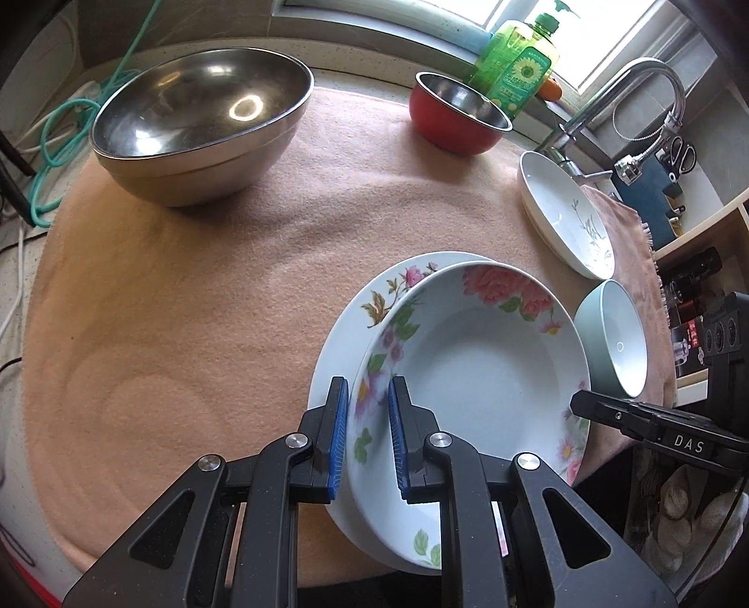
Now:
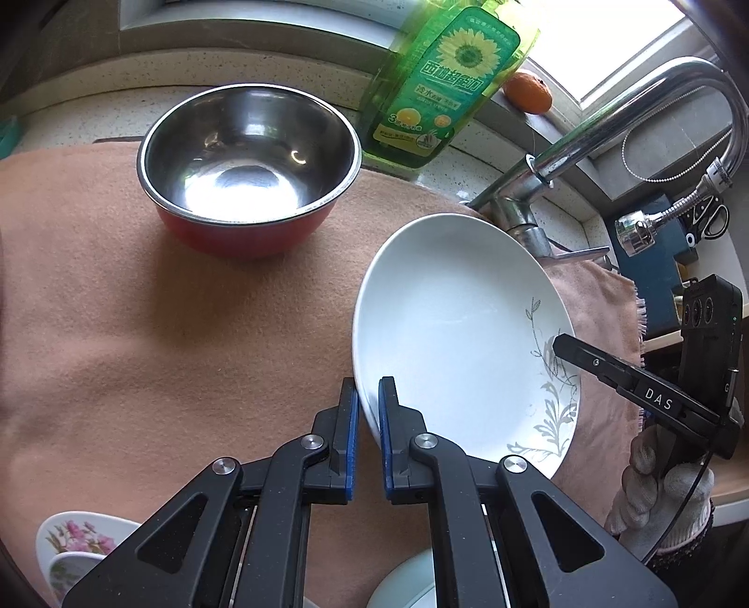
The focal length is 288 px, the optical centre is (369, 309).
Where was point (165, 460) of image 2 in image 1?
[454, 240]
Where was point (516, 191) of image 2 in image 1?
[555, 145]
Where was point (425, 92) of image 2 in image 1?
[504, 90]
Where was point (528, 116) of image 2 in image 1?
[547, 103]
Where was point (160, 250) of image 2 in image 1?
[413, 144]
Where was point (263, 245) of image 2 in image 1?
[485, 143]
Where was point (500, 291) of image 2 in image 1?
[562, 190]
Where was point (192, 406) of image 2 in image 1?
[462, 213]
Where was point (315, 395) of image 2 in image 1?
[510, 217]
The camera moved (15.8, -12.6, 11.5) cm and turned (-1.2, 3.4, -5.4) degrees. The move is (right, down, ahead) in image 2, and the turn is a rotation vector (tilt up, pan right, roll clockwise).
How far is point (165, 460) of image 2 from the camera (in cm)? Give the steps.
Same point in image 1: (454, 240)
Lens distortion: too large to triangulate
Depth: about 10.0 cm
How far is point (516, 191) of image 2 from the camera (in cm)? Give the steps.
Same point in image 1: (555, 145)
Lens distortion: too large to triangulate
Depth: about 20.2 cm
